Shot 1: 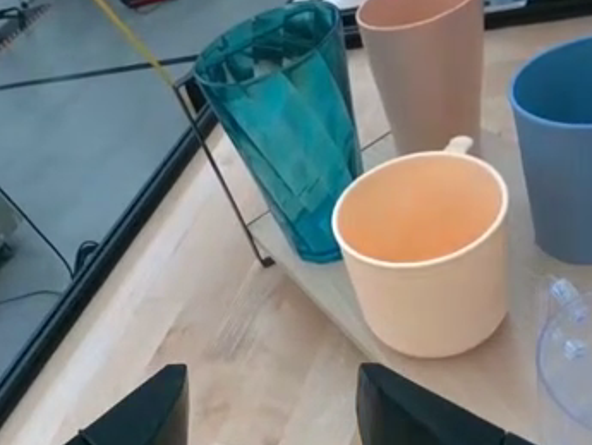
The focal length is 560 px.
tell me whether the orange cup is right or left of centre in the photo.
right
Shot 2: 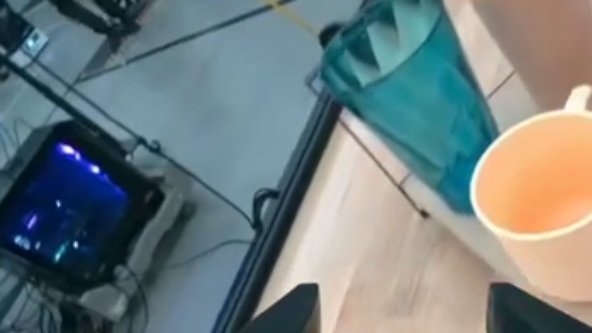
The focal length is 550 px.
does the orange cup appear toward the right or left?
right
